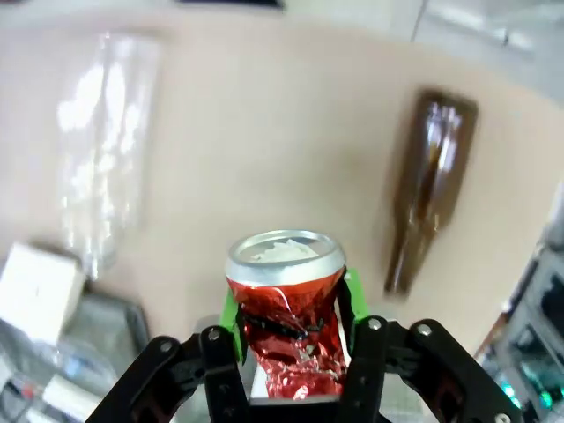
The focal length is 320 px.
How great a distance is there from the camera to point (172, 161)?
0.303m

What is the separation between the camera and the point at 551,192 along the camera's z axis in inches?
8.93

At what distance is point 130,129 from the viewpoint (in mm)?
299

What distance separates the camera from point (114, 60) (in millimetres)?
273

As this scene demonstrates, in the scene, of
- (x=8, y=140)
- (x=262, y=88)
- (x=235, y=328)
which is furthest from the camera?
(x=8, y=140)

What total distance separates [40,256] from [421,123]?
1.685 feet

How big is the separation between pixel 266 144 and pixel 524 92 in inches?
9.57

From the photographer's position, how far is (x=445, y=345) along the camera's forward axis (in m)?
0.090

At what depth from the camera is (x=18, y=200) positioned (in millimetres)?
388

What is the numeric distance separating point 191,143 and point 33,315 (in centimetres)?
32.4

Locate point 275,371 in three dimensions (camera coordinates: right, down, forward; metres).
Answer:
(-0.001, 0.065, 0.129)

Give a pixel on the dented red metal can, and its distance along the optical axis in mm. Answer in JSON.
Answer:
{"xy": [284, 265], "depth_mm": 123}

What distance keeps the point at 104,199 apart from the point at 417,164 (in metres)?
0.333

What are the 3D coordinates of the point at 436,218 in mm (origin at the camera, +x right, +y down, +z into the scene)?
(142, -2, 261)

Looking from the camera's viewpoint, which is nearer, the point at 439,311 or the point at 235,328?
the point at 235,328

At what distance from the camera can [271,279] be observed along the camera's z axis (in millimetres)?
120

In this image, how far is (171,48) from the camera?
0.851ft

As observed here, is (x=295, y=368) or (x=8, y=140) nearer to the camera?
(x=295, y=368)
